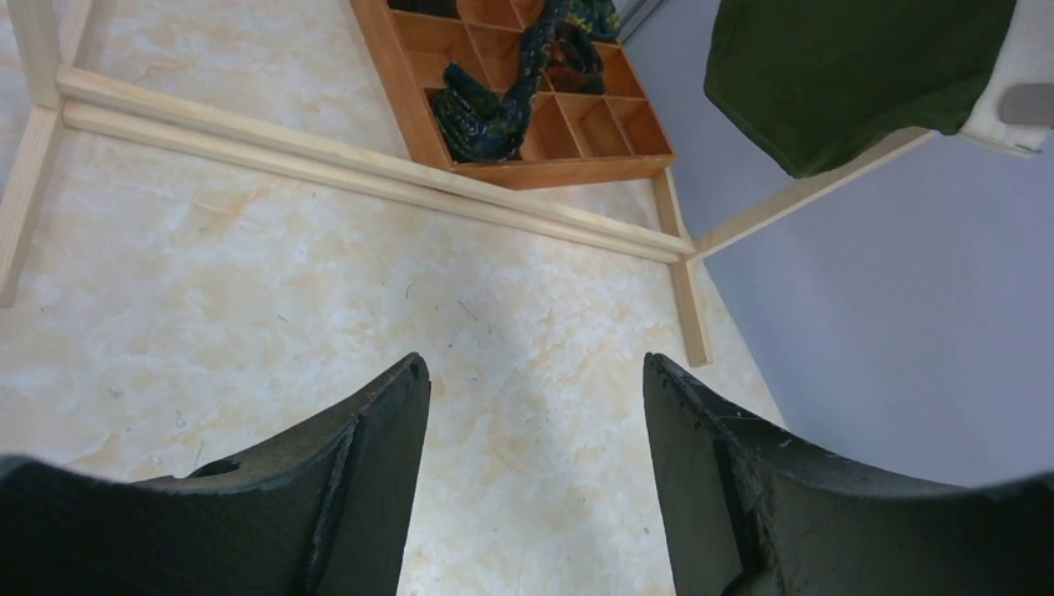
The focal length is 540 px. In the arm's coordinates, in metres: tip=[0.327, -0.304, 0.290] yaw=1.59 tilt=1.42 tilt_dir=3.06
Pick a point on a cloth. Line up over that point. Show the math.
Cloth: pixel (832, 71)
Where the gripper would land: (319, 503)
Error right in the picture: about 0.215 m
Error up in the picture: about 0.247 m
Picture right, in the arm's axes = (cos(yaw), sin(yaw)) = (cos(1.59), sin(1.59)) = (-0.019, 1.000)
Picture up, in the arm's axes = (-sin(yaw), cos(yaw)) = (-1.000, -0.019)
Move = error right * picture right + error up * picture up = 0.215 * (-0.019, 1.000) + 0.247 * (-1.000, -0.019) = (-0.251, 0.210) m
Target = tip + move = (0.327, -0.304) + (-0.251, 0.210) = (0.076, -0.094) m
Length of the move = sqrt((-0.251)^2 + 0.210^2) = 0.327 m
Already lined up (within 0.02 m)? 0.327 >= 0.02, so no
